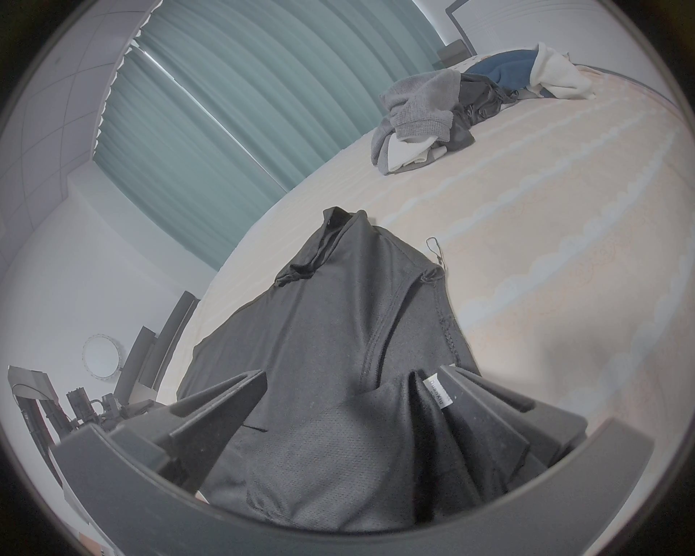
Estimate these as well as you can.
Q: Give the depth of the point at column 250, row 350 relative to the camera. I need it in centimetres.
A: 23.8 cm
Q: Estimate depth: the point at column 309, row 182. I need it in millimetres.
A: 919 mm
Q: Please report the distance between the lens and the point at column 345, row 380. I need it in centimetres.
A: 12.7 cm
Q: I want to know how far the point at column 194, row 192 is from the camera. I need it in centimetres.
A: 140.0 cm
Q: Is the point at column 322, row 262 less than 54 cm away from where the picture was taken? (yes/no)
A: yes
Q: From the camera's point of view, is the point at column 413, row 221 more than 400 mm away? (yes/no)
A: no
